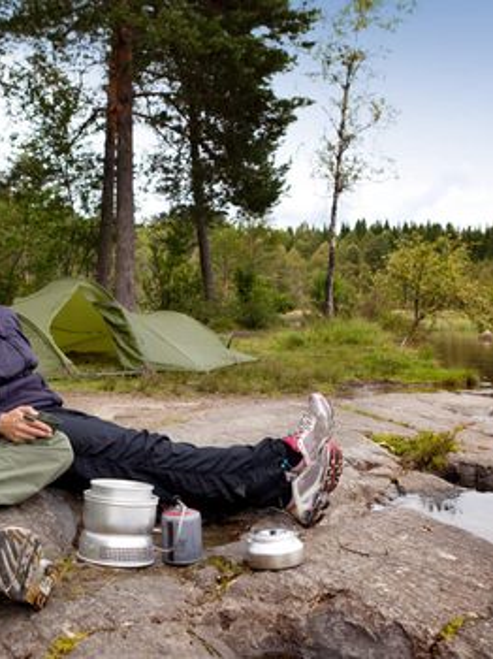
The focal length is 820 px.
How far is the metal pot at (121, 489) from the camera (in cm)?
347.3
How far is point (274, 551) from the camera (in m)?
3.469
